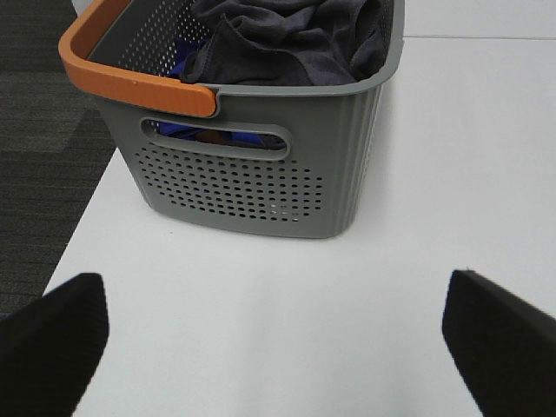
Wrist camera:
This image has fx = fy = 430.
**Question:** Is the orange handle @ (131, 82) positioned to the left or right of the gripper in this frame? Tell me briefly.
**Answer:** Left, that's it.

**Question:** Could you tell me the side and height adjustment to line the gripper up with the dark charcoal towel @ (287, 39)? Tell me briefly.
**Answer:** You'd go 1.9 cm right and 5.8 cm up.

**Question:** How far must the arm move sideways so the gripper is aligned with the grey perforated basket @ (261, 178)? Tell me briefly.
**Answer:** For the grey perforated basket @ (261, 178): 0.9 cm left.

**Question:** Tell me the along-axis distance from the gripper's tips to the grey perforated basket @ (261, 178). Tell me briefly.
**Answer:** Close to 24.2 cm.

